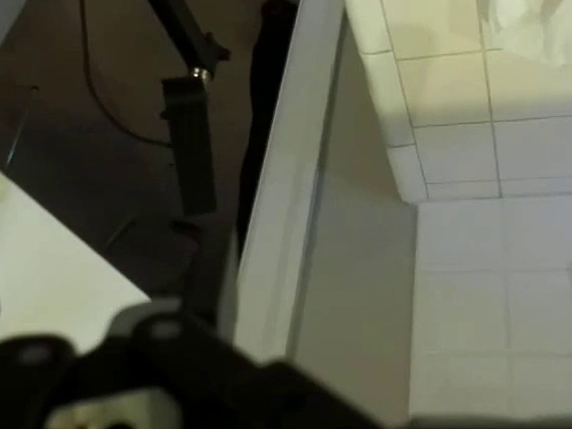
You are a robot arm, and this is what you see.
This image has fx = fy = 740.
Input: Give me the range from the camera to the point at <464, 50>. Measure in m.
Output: Estimated at 0.785 m.
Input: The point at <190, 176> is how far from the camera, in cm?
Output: Around 65.1 cm.
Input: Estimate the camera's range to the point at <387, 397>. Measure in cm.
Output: Roughly 85.9 cm.
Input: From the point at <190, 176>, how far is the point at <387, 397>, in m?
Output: ~0.377 m
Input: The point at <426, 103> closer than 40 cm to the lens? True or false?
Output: false
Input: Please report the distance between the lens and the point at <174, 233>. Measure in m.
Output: Roughly 3.001 m.
